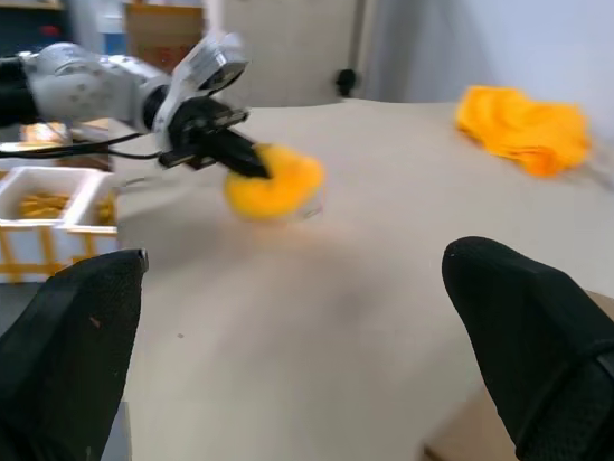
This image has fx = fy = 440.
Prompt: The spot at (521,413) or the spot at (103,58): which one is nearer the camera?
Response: the spot at (521,413)

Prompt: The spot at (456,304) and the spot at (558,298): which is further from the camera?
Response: the spot at (456,304)

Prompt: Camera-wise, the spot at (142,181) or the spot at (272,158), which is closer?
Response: the spot at (272,158)

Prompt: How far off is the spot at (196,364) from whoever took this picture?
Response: 27.8 centimetres

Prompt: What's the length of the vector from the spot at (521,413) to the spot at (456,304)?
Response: 3.0 centimetres

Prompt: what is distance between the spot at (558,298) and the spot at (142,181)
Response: 50.4 centimetres

